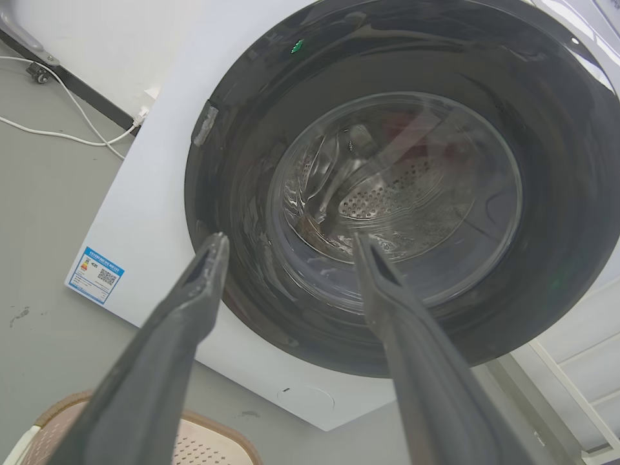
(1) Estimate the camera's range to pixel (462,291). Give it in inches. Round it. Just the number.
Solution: 17
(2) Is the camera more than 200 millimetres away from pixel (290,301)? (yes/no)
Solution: yes
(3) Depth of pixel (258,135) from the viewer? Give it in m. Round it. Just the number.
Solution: 0.35
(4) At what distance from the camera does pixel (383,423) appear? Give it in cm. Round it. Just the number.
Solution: 86
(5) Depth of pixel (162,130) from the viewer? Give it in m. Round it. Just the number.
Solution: 0.37
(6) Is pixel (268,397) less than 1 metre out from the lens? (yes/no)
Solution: yes
